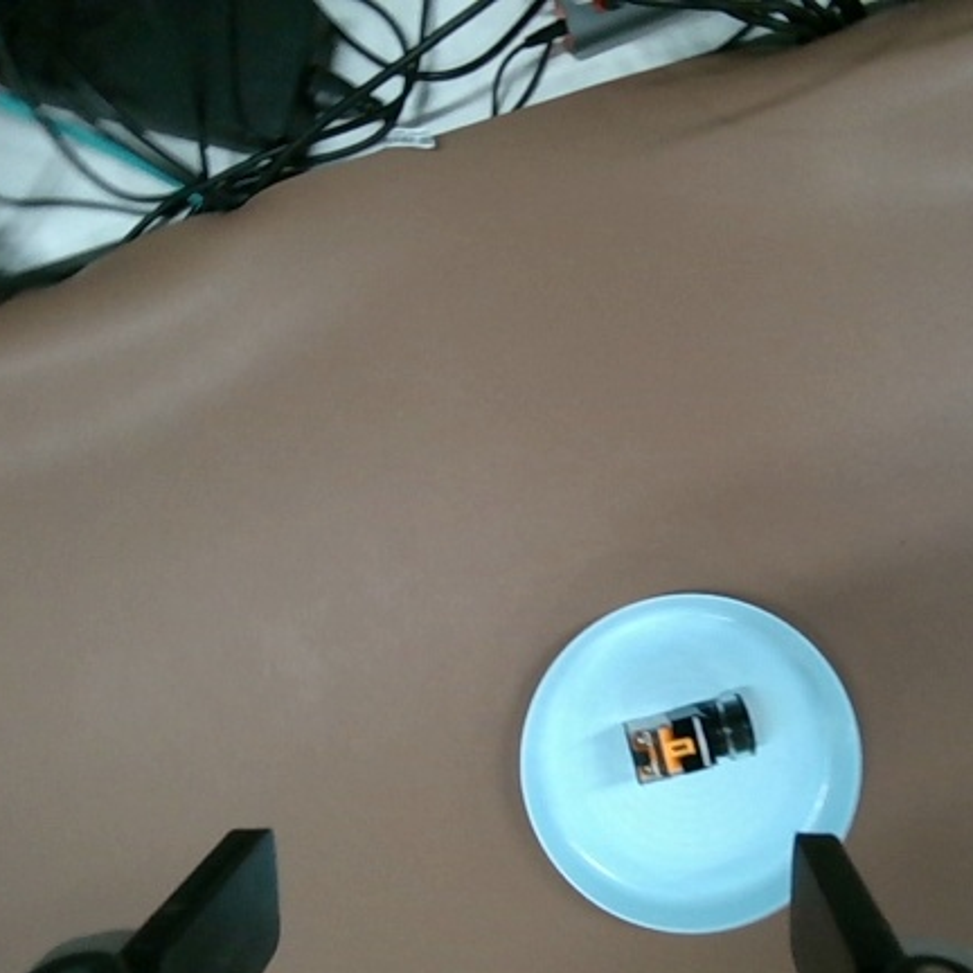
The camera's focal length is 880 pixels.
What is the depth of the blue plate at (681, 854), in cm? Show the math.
Actual size ≈ 18.5 cm
Opposite edges: (580, 888), (796, 632)
Size in the image = √((796 − 580)² + (888 − 632)²) = 335 px
Distance from the camera = focal length × actual size ÷ size in the image = 880 × 18.5 ÷ 335 = 48.6 cm
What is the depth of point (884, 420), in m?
0.49
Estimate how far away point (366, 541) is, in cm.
49.7
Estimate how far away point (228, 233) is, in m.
0.50
